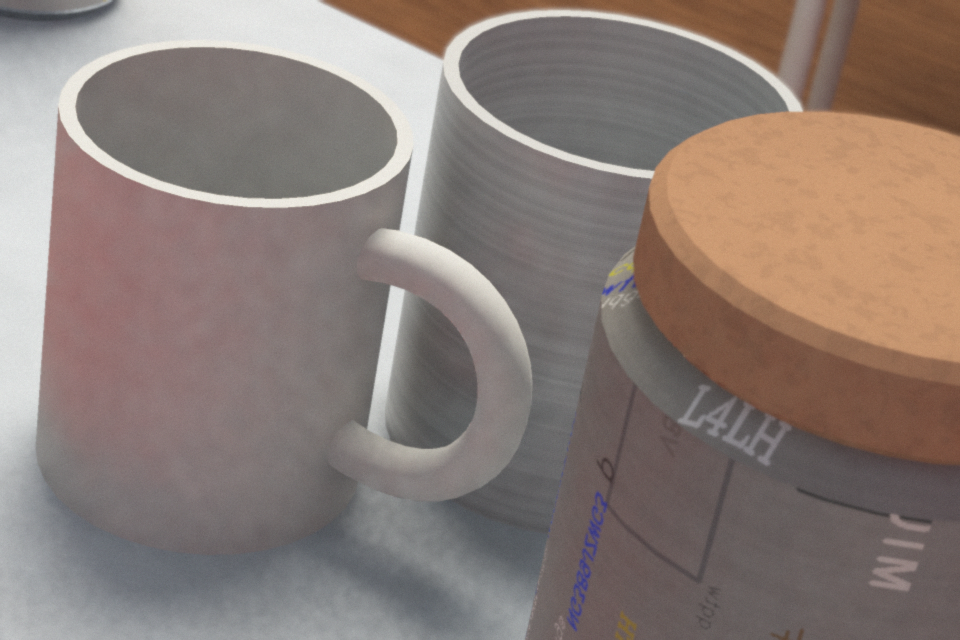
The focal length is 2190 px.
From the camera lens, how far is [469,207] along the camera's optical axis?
418 mm

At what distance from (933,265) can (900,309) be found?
0.014m

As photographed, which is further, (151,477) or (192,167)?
(192,167)

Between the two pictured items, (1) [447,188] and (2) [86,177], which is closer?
(2) [86,177]

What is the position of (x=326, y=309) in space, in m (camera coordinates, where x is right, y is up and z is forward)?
(-0.028, 0.002, 0.399)

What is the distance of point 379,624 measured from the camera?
0.411 metres

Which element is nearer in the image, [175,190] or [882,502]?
[882,502]

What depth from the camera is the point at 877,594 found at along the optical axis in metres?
0.277

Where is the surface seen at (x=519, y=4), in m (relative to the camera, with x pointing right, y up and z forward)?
(0.052, 0.418, 2.905)

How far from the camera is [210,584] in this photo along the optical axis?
41.3 cm

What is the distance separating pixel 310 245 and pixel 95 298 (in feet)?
0.137

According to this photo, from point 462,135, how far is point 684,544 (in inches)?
5.83

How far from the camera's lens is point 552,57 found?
0.461 metres

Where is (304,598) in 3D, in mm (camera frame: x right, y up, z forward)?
(-33, -53, 414)

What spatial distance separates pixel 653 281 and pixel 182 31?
0.351 metres

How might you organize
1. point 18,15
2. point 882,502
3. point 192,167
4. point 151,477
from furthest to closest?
1. point 18,15
2. point 192,167
3. point 151,477
4. point 882,502

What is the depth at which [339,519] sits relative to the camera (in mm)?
436

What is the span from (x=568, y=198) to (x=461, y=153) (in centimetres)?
2.5

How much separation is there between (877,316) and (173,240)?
0.503ft

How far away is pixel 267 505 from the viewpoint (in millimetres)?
418

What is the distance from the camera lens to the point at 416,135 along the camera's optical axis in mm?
582

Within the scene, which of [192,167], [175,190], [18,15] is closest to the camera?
[175,190]

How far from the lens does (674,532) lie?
0.937 feet
